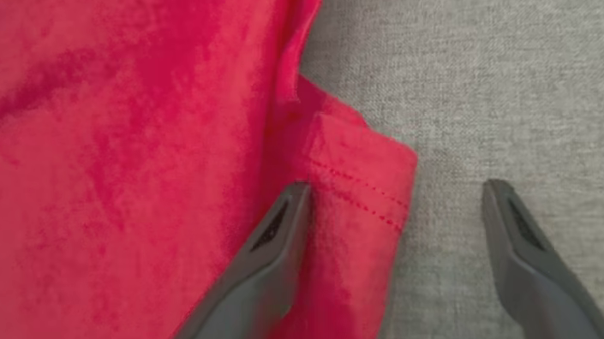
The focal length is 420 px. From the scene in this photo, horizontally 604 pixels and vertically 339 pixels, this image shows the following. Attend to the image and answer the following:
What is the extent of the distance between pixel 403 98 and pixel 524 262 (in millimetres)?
60

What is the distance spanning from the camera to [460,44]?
0.115 metres

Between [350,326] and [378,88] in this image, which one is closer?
[350,326]

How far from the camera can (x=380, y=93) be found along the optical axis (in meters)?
0.121

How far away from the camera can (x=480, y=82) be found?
0.357 ft

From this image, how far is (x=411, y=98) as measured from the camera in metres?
0.116

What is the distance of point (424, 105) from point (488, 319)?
0.058 metres

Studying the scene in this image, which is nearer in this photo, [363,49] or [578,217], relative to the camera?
[578,217]

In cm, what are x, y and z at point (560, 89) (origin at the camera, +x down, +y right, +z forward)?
(-2.1, 6.7, 9.8)

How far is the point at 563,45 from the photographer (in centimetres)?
10.2

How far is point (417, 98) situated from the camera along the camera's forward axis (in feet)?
0.378

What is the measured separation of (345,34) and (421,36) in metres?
0.025

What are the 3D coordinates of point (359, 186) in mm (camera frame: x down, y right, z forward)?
(4, 14, 101)

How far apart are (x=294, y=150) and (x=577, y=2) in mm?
89

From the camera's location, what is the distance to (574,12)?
103mm

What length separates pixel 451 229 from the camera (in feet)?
0.329

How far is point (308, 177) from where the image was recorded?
0.359 feet

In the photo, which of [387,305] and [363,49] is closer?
[387,305]

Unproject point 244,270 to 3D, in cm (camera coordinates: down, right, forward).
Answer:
(1.9, -1.0, 8.4)

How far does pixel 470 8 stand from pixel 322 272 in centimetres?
8.7

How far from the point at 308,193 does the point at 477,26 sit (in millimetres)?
69
